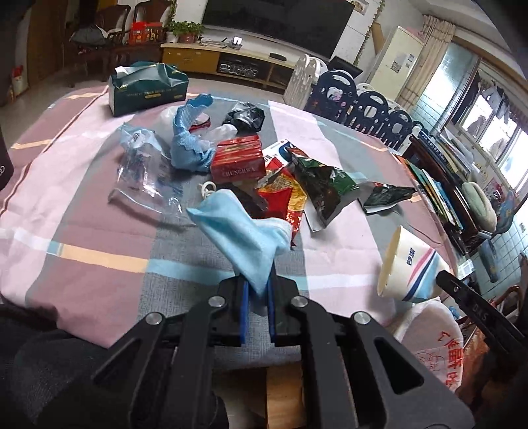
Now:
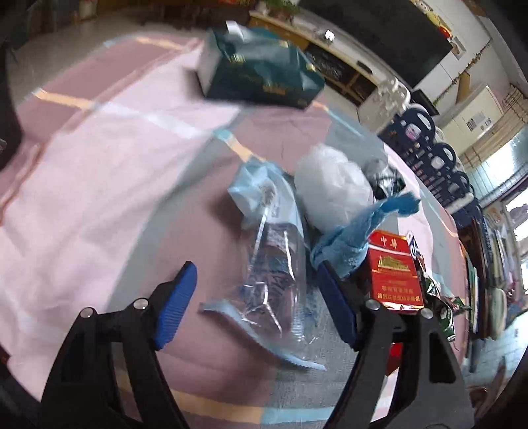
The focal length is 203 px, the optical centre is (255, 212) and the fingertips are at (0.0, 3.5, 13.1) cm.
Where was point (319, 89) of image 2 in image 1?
[186, 83]
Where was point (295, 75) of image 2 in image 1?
[164, 81]
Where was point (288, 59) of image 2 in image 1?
[156, 73]
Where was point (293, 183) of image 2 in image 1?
[153, 130]
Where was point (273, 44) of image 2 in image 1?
[146, 68]
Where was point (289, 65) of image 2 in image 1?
[158, 76]
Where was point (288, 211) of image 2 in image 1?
[147, 139]
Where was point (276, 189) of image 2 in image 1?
[139, 134]
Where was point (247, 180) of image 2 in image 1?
[127, 136]
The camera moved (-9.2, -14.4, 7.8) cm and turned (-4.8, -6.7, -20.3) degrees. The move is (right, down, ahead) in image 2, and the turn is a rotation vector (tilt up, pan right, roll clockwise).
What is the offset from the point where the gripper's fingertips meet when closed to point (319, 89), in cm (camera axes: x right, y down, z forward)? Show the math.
Match in image 1: (186, 83)
Lens distortion: too large to triangulate
Depth ≈ 24.1 cm
Right of the camera ≈ 9.1 cm
Down from the camera ≈ -17.5 cm
Offset = (right, down, depth) - fingertips = (9.1, -17.5, 24.1) - (0.0, 3.5, 13.1) = (9.1, -21.0, 11.0) cm
Between the fingers? no
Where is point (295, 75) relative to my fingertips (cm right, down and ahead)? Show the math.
Match in image 1: (164, 81)
Lens distortion: too large to triangulate
Depth ≈ 21.7 cm
Right of the camera ≈ 5.2 cm
Down from the camera ≈ -17.7 cm
Offset = (right, down, depth) - fingertips = (5.2, -17.7, 21.7) - (0.0, 3.5, 13.1) = (5.2, -21.2, 8.6) cm
Between the fingers? no
